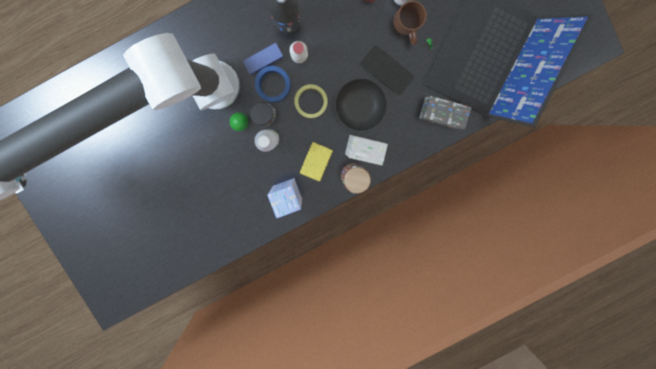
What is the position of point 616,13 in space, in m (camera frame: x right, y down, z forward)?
(1.290, -0.763, 2.184)

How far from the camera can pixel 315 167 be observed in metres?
1.473

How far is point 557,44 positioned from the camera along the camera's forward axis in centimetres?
134.0

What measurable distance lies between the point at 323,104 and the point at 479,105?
1.557 ft

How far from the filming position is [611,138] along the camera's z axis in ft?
5.373

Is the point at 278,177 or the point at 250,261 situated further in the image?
the point at 250,261

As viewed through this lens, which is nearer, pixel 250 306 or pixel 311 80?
pixel 311 80

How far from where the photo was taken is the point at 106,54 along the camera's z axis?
1.434 meters

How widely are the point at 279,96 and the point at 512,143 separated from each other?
1285 millimetres

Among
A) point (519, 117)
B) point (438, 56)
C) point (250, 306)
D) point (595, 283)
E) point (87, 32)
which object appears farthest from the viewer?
point (595, 283)

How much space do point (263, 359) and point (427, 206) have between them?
3.074 feet

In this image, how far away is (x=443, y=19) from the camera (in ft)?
4.776

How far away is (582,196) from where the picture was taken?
1329mm

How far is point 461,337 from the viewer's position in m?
1.021

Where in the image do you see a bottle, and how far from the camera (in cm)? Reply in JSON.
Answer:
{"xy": [266, 140], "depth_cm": 130.2}

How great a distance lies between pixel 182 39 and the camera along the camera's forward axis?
1436 millimetres

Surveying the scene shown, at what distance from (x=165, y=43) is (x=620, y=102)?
210.1 cm

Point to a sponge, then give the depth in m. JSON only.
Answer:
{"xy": [316, 161], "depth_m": 1.470}

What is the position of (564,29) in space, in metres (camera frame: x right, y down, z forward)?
(0.647, -0.424, 1.339)

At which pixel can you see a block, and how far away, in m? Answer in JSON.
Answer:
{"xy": [263, 58], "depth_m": 1.423}
